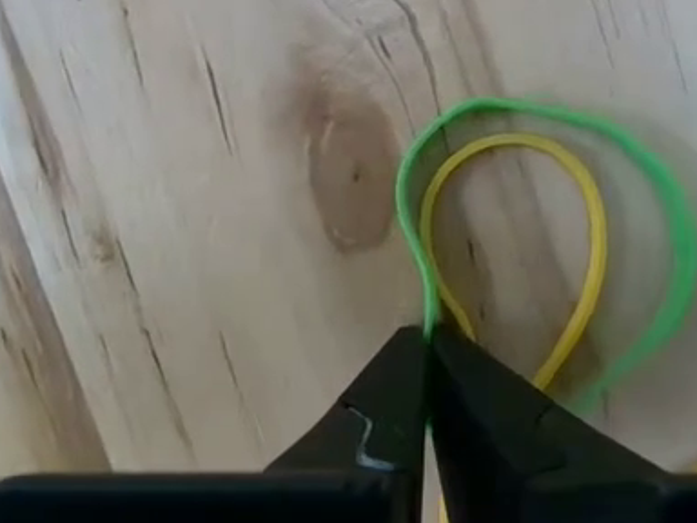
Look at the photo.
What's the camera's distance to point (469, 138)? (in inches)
3.9 in
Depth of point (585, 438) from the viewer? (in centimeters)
6.4 cm
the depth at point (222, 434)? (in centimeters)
11.3 cm
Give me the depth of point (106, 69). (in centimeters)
10.6 cm
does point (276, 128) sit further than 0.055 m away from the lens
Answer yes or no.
yes
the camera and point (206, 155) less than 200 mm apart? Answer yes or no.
yes
